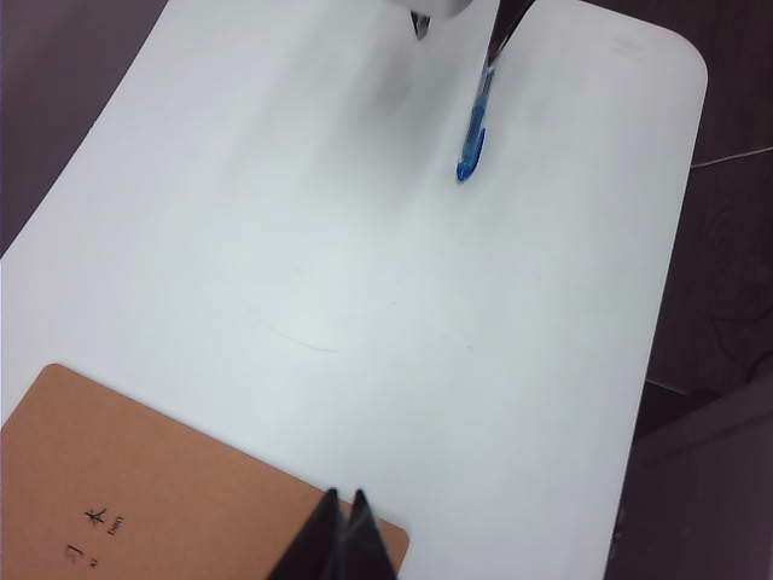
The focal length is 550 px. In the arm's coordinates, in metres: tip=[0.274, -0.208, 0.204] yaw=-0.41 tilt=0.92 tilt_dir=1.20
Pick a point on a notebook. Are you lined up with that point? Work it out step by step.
Notebook: pixel (144, 485)
Going straight down, the gripper lands at: (394, 528)
Offset right in the picture ≈ -0.149 m
Offset up in the picture ≈ 0.020 m
Picture right, in the arm's axes = (cos(yaw), sin(yaw)) = (cos(-0.41), sin(-0.41)) = (0.917, -0.399)
Picture up, in the arm's axes = (-sin(yaw), cos(yaw)) = (0.399, 0.917)
Move = offset right * picture right + offset up * picture up = -0.149 * (0.917, -0.399) + 0.020 * (0.399, 0.917) = (-0.129, 0.078) m
New position = tip + move = (0.274, -0.208) + (-0.129, 0.078) = (0.145, -0.130) m
Length of the move = sqrt((-0.129)^2 + 0.078^2) = 0.151 m
Lined up (within 0.02 m)? 0.151 >= 0.02, so no
